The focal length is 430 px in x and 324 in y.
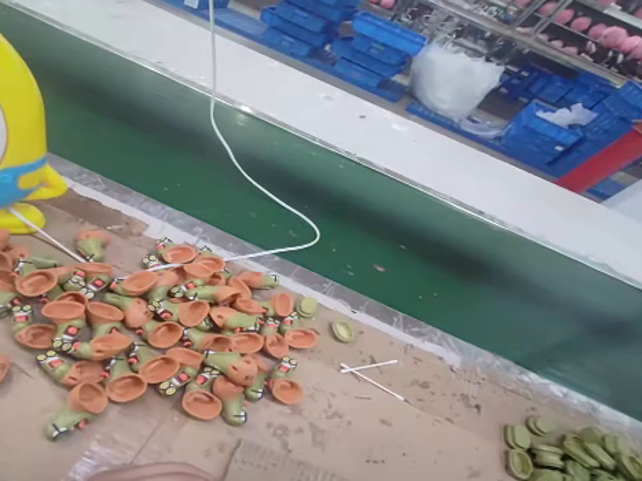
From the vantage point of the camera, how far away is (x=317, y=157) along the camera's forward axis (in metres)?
0.79

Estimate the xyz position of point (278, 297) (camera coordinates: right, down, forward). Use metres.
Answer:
(-0.049, 0.083, 0.453)

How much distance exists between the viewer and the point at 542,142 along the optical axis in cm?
373.2

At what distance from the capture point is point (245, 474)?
0.31 metres

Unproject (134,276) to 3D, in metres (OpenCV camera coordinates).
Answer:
(-0.176, 0.044, 0.375)

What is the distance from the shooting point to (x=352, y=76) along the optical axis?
338.9cm

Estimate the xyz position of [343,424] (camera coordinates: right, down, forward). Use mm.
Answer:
(18, 228, 391)

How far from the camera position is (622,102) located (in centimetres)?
367.8

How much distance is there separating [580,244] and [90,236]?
94.9cm

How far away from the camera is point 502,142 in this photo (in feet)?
12.46

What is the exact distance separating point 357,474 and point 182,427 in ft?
0.52

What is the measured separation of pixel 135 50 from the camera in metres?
0.84

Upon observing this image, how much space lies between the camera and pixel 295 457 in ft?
1.13

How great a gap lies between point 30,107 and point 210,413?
35.6cm

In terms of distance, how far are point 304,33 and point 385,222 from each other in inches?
124.46

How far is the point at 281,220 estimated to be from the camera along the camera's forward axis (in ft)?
2.00
